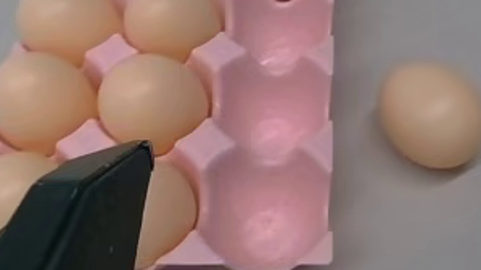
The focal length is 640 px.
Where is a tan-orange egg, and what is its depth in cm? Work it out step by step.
Location: (39, 95)
Endpoints: (5, 62), (66, 134)
Size in pixels = sqrt((66 - 5)**2 + (134 - 62)**2) = 94 px
True size ~ 3.6 cm
Distance = focal length * true size / size in pixels = 640 * 3.6 / 94 = 24.5 cm
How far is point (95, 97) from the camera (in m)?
0.246
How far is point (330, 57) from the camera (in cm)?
25.2
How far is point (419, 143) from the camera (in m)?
0.238
